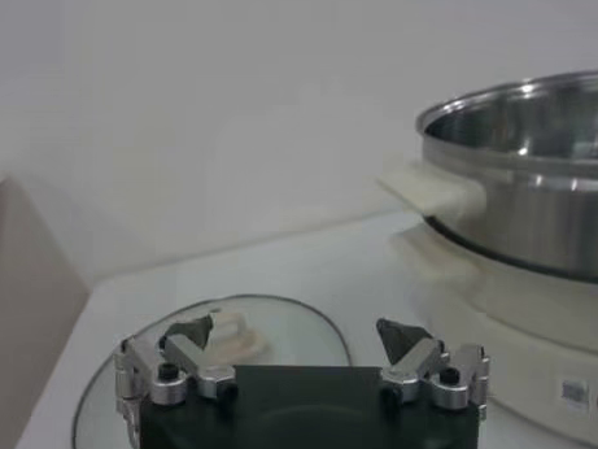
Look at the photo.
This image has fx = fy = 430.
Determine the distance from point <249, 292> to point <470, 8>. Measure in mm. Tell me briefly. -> Straight line: 502 mm.
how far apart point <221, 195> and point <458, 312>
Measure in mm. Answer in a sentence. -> It's about 406 mm.
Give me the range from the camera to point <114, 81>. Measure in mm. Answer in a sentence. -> Its depth is about 563 mm.
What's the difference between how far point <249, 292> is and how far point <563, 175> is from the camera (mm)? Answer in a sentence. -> I'd say 331 mm.
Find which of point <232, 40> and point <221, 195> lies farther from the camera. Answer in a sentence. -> It's point <221, 195>.
